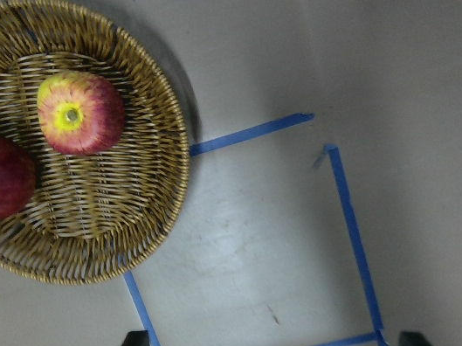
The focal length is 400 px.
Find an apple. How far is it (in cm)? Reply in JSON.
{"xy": [81, 111], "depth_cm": 32.1}
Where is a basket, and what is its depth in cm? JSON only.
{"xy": [100, 211], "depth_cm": 40.7}
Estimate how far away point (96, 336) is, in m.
0.450
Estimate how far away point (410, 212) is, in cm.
39.2
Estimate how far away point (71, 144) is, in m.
0.329
